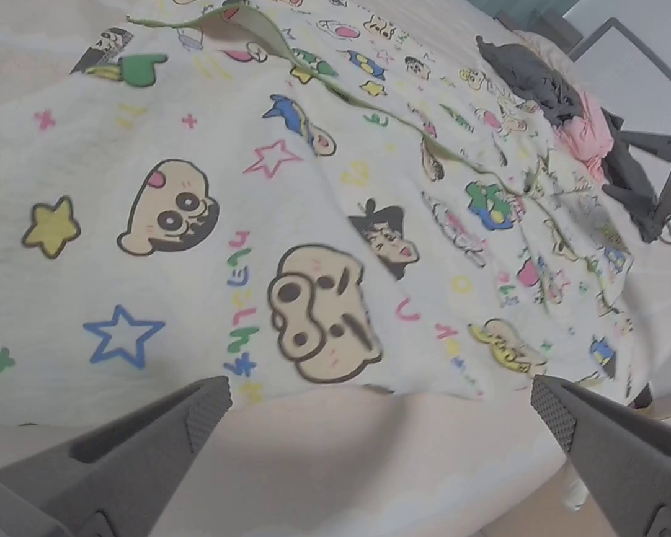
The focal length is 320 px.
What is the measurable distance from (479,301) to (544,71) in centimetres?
60.1

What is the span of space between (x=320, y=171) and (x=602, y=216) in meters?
0.460

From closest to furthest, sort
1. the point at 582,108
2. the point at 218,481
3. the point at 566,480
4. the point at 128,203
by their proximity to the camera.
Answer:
the point at 218,481
the point at 128,203
the point at 566,480
the point at 582,108

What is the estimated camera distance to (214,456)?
10.3 centimetres

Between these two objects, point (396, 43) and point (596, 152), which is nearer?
point (396, 43)

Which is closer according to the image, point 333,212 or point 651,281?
point 333,212

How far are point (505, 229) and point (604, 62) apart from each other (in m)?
1.769

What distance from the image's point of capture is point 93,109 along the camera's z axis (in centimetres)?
13.0

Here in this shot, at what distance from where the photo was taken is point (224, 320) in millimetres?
119

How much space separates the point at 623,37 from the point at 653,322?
1651 millimetres

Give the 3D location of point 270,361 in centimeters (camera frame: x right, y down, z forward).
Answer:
(-2.2, 3.1, 10.6)

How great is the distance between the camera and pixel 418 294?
176mm

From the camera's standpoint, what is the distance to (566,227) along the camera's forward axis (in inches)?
12.83

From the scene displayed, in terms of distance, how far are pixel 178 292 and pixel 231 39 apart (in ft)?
0.622

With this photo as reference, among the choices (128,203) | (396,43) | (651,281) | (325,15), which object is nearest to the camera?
(128,203)

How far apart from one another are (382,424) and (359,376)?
48 millimetres

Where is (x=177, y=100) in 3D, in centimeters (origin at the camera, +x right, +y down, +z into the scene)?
(-8.8, -8.7, 15.1)

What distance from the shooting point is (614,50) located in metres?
1.007

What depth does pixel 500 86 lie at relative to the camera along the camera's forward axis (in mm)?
453

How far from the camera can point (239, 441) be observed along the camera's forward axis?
0.109 metres

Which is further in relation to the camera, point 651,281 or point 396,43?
point 651,281

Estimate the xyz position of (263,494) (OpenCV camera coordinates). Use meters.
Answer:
(-0.027, 0.081, 0.104)

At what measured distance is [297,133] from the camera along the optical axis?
16.0 centimetres
